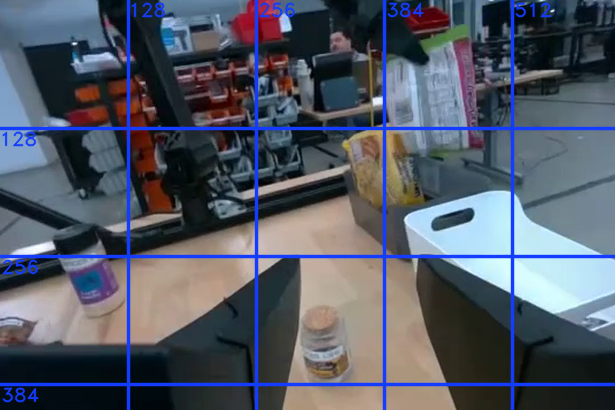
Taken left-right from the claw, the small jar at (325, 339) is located 0.3 inches left.
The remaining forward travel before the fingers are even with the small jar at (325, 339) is 5.8 inches.
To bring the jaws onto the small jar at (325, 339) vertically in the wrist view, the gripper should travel 5.9 inches down.
